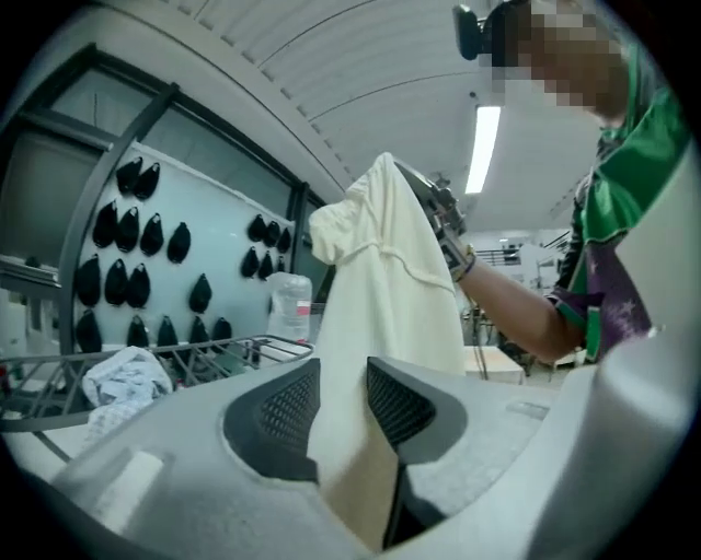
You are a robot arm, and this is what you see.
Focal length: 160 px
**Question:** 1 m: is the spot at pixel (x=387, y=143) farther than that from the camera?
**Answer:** yes

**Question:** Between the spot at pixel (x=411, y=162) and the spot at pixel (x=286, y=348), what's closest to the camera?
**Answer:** spot at pixel (x=286, y=348)

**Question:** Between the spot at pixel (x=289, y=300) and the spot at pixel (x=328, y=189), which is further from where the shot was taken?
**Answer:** spot at pixel (x=328, y=189)

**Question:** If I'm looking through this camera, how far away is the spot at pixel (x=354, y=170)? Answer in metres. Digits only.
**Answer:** 2.03

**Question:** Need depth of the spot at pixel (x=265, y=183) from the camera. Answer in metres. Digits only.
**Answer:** 1.55

